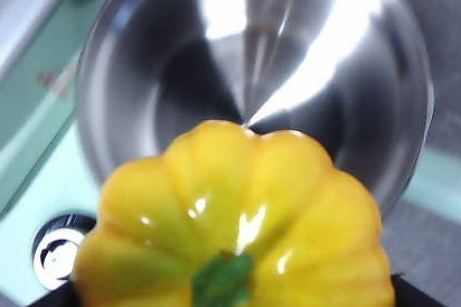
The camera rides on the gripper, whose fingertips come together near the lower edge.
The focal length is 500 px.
Operator: Give me the in-plane correction for aiming the gripper at the steamer at x=255, y=53. In millimeters, please.
Robot: Right 13 mm and up 36 mm
Operator: find the forward offset of the steamer at x=255, y=53 from the fingertips along the gripper's axis
In millimeters, please.
Robot: About 164 mm
